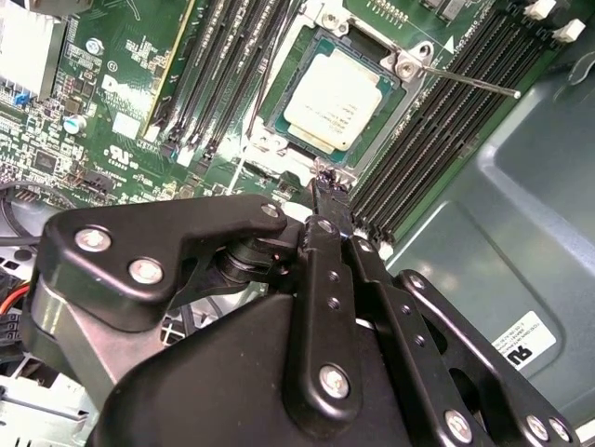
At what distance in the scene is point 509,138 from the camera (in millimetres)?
208

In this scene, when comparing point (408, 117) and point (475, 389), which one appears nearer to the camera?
point (475, 389)

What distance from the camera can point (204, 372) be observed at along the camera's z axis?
6.0cm

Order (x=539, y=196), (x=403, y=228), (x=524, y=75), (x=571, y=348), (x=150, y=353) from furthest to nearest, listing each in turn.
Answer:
(x=403, y=228), (x=524, y=75), (x=539, y=196), (x=571, y=348), (x=150, y=353)

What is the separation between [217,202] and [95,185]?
0.159 meters

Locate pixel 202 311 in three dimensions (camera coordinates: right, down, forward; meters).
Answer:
(-0.077, 0.073, 0.298)

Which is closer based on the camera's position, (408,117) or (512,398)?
(512,398)

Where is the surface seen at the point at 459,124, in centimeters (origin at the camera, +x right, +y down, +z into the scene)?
(9.3, -5.6, 20.9)

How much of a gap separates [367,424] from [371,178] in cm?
17.5

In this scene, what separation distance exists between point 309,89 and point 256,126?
1.40 inches

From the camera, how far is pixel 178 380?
0.057 m

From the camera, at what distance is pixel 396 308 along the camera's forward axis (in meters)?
0.093

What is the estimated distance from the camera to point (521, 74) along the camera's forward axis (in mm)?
196

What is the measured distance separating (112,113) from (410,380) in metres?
0.203

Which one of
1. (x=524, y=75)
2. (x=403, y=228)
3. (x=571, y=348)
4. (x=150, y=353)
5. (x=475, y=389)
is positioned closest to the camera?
(x=150, y=353)

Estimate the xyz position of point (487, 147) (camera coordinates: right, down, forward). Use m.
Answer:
(0.113, -0.044, 0.216)

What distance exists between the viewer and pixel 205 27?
0.180 metres

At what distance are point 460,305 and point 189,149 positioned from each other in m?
0.163

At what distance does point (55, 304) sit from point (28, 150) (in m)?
0.194

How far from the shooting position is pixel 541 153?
0.601 ft

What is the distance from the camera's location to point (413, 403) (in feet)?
0.230

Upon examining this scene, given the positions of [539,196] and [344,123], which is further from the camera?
[344,123]

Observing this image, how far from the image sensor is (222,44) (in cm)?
18.5
